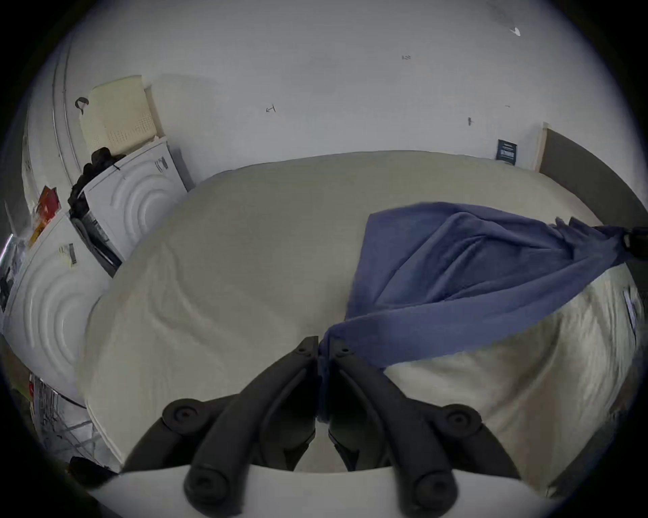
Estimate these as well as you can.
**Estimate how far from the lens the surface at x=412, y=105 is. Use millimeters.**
~616 mm

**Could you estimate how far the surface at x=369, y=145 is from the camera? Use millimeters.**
~787 mm

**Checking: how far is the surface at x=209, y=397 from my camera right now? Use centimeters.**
~16.1 cm

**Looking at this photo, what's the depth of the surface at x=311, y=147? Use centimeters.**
~81.9 cm

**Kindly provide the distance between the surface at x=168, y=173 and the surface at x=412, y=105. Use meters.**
~1.242 m

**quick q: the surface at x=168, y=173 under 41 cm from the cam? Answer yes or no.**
No

